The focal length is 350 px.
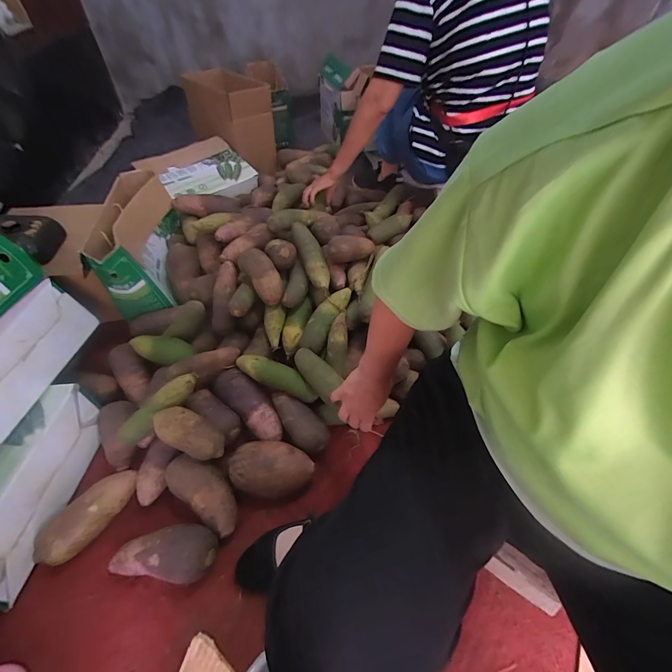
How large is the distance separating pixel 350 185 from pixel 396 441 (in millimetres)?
1314

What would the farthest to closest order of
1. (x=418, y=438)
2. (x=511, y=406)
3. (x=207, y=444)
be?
1. (x=207, y=444)
2. (x=418, y=438)
3. (x=511, y=406)

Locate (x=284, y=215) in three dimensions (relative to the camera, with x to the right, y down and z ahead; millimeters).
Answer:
(-137, -317, 918)

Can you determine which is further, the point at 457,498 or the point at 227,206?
the point at 227,206

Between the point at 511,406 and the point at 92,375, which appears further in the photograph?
the point at 92,375

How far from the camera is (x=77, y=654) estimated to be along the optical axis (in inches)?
20.98

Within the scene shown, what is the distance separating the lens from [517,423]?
24.2 cm

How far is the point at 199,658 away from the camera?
0.704 feet

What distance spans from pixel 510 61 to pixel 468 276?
956 millimetres

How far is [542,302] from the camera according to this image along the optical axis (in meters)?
0.224

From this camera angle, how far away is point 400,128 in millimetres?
1024

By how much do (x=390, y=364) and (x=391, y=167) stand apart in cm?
109.0

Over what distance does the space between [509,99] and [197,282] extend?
3.124 ft

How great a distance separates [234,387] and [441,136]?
868mm

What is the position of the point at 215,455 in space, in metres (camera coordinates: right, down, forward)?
(-0.225, 0.224, 0.652)

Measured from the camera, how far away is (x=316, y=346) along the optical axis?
0.810 m

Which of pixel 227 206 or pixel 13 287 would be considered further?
pixel 227 206

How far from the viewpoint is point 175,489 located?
639mm

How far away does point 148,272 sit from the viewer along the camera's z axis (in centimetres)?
90.9

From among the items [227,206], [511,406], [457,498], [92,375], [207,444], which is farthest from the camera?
[227,206]

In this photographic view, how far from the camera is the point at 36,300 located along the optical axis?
725mm

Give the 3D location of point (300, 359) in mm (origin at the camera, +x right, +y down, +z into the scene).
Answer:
(-76, 50, 754)

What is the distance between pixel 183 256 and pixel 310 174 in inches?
25.77
